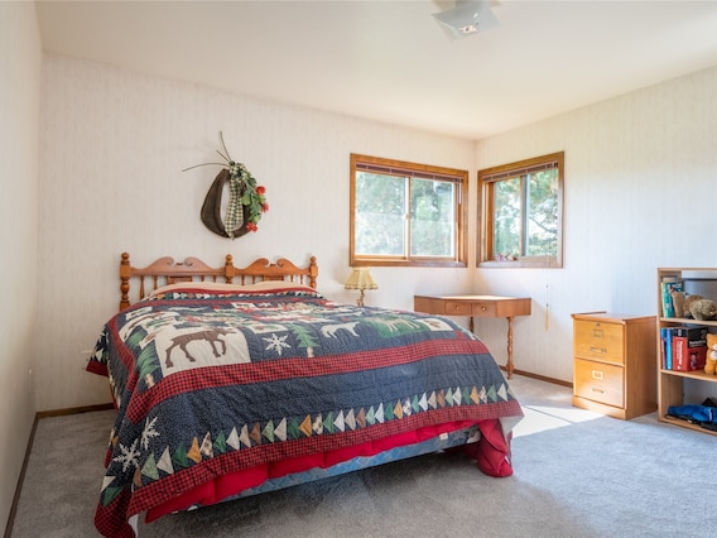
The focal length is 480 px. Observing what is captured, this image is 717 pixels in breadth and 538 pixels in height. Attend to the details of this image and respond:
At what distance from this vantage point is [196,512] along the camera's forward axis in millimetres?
1955

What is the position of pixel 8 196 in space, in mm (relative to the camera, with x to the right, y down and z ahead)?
(-1388, -288, 1940)

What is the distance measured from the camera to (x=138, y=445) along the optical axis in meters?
1.59

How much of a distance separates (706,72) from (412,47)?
2.08 meters

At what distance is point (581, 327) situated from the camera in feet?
11.7

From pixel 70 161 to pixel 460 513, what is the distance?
3.29m

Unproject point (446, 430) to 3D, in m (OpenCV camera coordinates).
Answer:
(0.41, 0.74, 2.22)

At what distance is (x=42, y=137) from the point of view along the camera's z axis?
3.29 metres

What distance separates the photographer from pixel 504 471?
228 centimetres

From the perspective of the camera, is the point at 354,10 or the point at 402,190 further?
the point at 402,190

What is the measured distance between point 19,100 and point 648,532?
3236 mm

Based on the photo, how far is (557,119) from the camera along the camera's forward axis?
4341mm

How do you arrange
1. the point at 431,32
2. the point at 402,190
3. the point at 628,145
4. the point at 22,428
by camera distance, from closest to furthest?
the point at 22,428 → the point at 431,32 → the point at 628,145 → the point at 402,190

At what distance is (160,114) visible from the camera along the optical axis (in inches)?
144

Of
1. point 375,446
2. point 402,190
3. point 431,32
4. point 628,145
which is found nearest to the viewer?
point 375,446

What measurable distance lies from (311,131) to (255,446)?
10.4 feet

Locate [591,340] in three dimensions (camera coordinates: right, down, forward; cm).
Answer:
(169, 52, 347)

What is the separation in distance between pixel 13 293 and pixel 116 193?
157 cm

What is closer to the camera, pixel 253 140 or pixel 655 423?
pixel 655 423

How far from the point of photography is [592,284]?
4.01 meters

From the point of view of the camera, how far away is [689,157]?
336 centimetres

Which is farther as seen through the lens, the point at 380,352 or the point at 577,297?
the point at 577,297

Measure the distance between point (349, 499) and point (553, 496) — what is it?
0.89m
